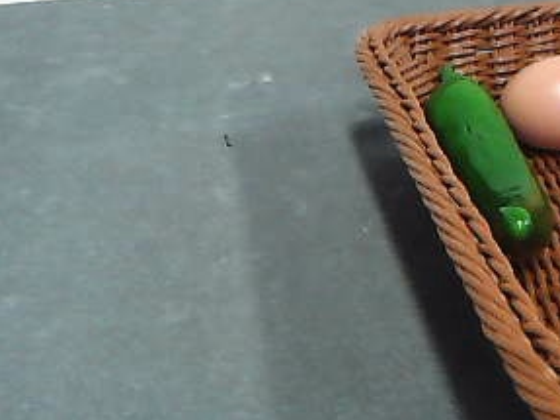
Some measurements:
**Question:** Depth estimate for the spot at (539, 131), please. Use cm.
**Answer:** The spot at (539, 131) sits about 40.5 cm away.

**Question:** Need to know the nearer one: the spot at (324, 256) or the spot at (469, 385).
**Answer:** It looks like the spot at (469, 385) is nearer.

**Question:** Say the depth of the spot at (20, 368). Use cm.
**Answer:** Approximately 32.9 cm.

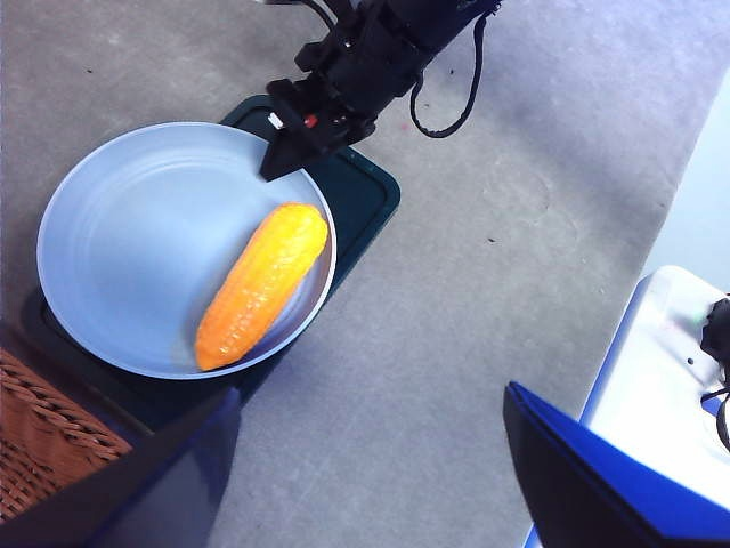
**Question:** Depth estimate for the spot at (193, 22), please. Use cm.
**Answer:** The spot at (193, 22) sits about 49.1 cm away.

**Question:** Need to know the nearer one: the spot at (487, 254) or the spot at (171, 279).
**Answer:** It looks like the spot at (171, 279) is nearer.

**Question:** Say the depth of the spot at (308, 305). Use cm.
**Answer:** Approximately 36.8 cm.

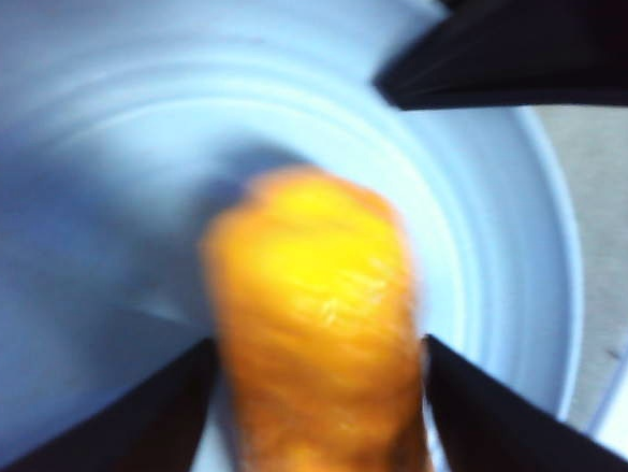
**Question:** Depth estimate for the spot at (572, 177), please. Use cm.
**Answer:** The spot at (572, 177) sits about 26.2 cm away.

**Question:** Need to know the nearer one: the spot at (332, 317) or the spot at (141, 411).
**Answer:** It looks like the spot at (141, 411) is nearer.

**Question:** Say the depth of the spot at (15, 444). Use cm.
**Answer:** Approximately 13.3 cm.

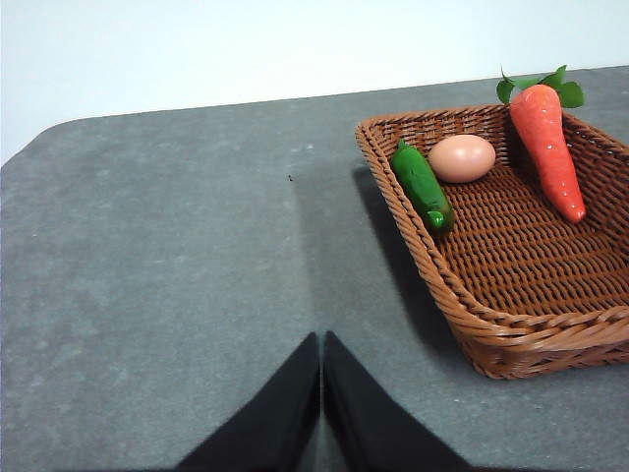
**Question:** Depth estimate for the spot at (267, 438), please. Use cm.
**Answer:** The spot at (267, 438) sits about 7.3 cm away.

**Question:** Need to know the nearer one: the spot at (261, 75) or the spot at (459, 345).
**Answer:** It looks like the spot at (459, 345) is nearer.

**Question:** Say the depth of the spot at (304, 203). Use cm.
**Answer:** Approximately 43.2 cm.

